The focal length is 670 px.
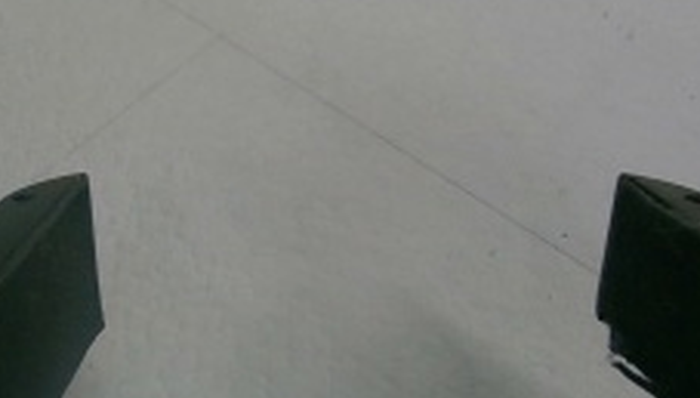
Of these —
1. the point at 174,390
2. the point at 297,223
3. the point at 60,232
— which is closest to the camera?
the point at 60,232

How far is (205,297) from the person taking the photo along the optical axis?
0.445 ft

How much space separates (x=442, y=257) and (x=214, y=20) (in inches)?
3.53

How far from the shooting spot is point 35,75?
16.4 cm

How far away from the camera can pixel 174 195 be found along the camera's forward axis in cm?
14.8

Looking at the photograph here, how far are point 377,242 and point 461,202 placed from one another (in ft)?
0.072

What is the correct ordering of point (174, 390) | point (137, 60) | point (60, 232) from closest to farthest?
point (60, 232), point (174, 390), point (137, 60)

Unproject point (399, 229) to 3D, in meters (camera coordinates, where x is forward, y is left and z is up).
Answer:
(0.148, -0.010, -0.007)

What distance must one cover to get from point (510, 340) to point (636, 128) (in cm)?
6.8

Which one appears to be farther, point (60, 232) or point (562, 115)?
point (562, 115)

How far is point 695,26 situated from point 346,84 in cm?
9.9

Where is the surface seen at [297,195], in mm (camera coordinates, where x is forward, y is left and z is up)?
(151, 12, 1)

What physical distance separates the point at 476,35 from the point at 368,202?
6.2cm

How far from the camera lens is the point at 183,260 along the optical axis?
0.459ft

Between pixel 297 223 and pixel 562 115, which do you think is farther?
pixel 562 115

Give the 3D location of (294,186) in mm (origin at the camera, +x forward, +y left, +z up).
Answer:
(152, 13, 3)

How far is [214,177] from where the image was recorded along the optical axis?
0.497 ft

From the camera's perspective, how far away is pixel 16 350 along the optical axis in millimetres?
71

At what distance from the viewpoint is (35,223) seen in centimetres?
7.8

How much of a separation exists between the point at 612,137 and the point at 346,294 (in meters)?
0.078

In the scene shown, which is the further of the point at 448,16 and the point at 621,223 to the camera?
the point at 448,16

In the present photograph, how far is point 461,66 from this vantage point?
17.6 centimetres

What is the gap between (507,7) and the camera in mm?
189
